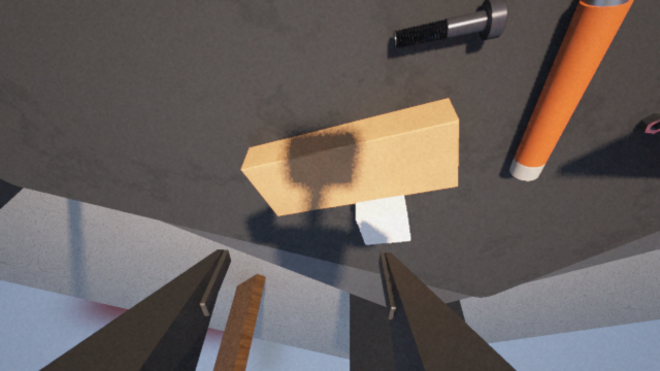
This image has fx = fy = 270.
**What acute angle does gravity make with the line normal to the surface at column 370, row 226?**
0°

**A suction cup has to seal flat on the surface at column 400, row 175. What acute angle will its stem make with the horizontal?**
90°

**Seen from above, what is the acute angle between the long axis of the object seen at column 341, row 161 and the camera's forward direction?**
69°

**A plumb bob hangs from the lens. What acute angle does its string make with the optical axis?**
48°

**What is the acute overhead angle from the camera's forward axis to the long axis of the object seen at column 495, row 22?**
75°

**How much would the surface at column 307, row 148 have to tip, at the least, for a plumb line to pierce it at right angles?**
89°

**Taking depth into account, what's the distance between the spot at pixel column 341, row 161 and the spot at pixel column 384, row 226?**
5.9 centimeters

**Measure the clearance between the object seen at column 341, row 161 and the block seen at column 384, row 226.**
0.4 centimeters

